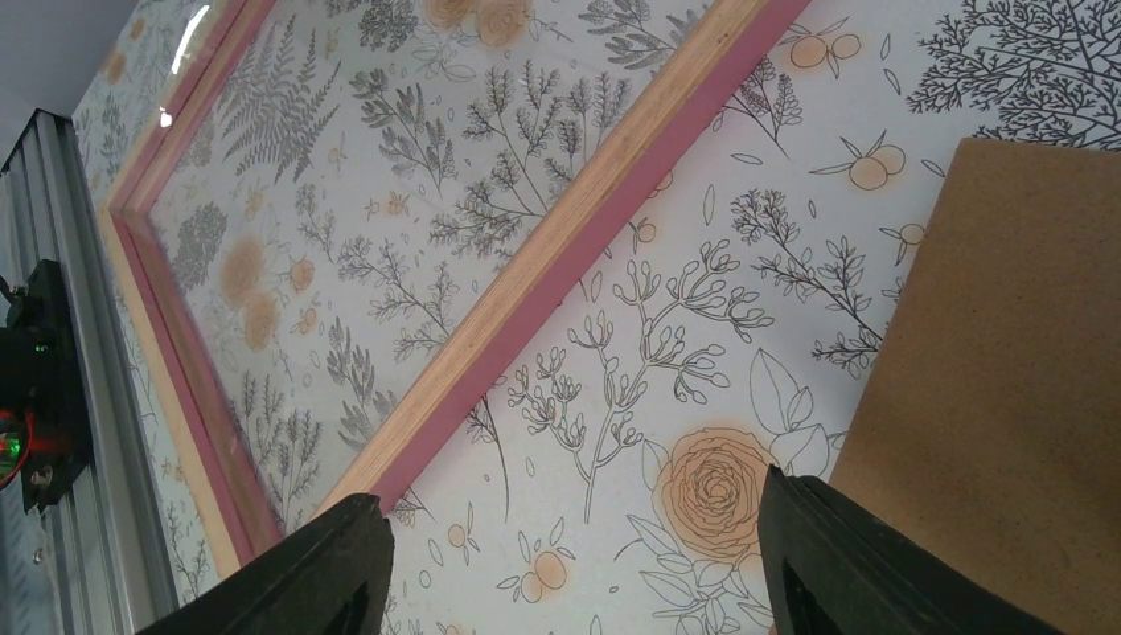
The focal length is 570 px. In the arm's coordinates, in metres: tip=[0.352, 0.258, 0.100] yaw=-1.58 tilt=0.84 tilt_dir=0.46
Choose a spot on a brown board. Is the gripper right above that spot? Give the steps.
Brown board: pixel (978, 462)
Where the gripper would land: (712, 506)
Error right in the picture ≈ 0.068 m
Error up in the picture ≈ 0.012 m
Picture right, in the arm's axes = (cos(yaw), sin(yaw)) = (cos(-1.58), sin(-1.58)) = (-0.009, -1.000)
Picture up, in the arm's axes = (-sin(yaw), cos(yaw)) = (1.000, -0.009)
Move = error right × picture right + error up × picture up = 0.068 × (-0.009, -1.000) + 0.012 × (1.000, -0.009) = (0.011, -0.068) m
New position = tip + move = (0.352, 0.258) + (0.011, -0.068) = (0.363, 0.190) m
Length of the move = √(0.011² + (-0.068)²) = 0.069 m
Lined up (within 0.02 m)? 0.069 ≥ 0.02, so no
